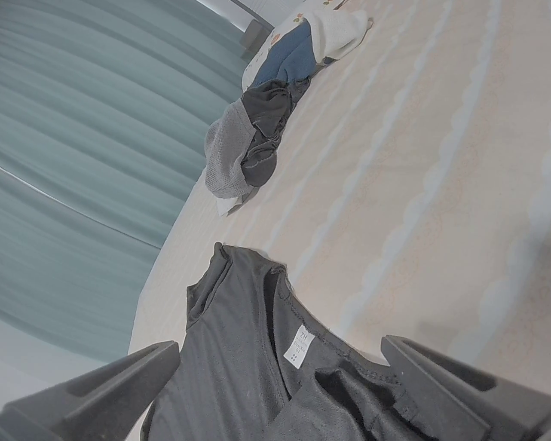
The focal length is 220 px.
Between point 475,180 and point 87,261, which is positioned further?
point 87,261

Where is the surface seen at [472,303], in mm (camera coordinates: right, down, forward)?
(104, 42, 88)

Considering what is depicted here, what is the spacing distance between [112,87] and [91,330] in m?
2.101

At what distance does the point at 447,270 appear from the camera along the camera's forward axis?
0.355ft

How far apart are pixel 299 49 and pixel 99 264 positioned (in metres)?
1.934

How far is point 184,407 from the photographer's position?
0.841ft

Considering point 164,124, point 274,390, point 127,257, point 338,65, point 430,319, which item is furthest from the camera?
point 127,257

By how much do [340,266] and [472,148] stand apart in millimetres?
136

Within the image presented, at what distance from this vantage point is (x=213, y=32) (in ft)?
4.139

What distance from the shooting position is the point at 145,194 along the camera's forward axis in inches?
57.07

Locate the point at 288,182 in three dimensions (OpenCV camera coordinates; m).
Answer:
(0.019, -0.054, 0.316)

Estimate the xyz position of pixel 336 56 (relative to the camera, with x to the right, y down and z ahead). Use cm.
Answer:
(11.9, -32.2, 37.2)

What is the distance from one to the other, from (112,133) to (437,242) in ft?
5.684

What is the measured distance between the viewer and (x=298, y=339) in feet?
0.564

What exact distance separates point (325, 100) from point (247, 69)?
0.937 meters

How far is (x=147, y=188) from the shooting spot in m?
1.442

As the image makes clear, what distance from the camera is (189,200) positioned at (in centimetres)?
117.4

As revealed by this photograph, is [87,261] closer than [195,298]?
No

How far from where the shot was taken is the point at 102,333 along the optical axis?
5.437 feet

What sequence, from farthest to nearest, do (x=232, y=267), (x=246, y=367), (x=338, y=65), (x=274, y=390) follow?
(x=338, y=65) → (x=232, y=267) → (x=246, y=367) → (x=274, y=390)

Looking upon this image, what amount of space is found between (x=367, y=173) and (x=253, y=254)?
0.163 meters

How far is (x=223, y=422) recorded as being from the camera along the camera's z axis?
17.9cm

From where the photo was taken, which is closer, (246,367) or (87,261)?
(246,367)
